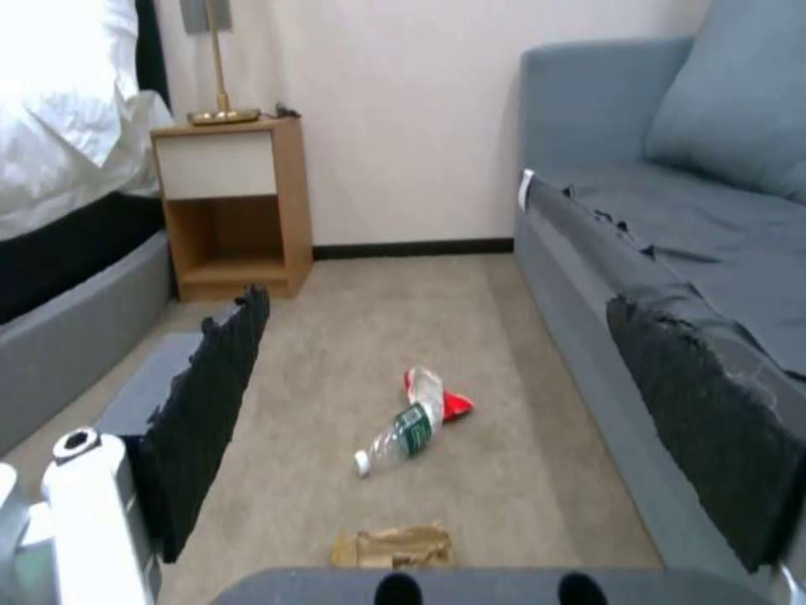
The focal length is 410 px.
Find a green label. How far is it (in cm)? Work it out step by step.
Location: (412, 425)
Edges: (401, 435), (428, 422)
Size in the image = sqrt((428 - 401)**2 + (435 - 422)**2) = 30 px
Physical size ~ 5.6 cm
Distance = focal length * physical size / size in the image = 410 * 5.6 / 30 = 76.5 cm
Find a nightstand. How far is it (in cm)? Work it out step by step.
Location: (233, 183)
Edges: (165, 217), (307, 204)
Size in the image = sqrt((307 - 165)**2 + (217 - 204)**2) = 143 px
Physical size ~ 47.4 cm
Distance = focal length * physical size / size in the image = 410 * 47.4 / 143 = 135.9 cm
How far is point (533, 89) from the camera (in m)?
1.366
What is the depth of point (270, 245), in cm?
162.6
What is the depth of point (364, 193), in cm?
162.3
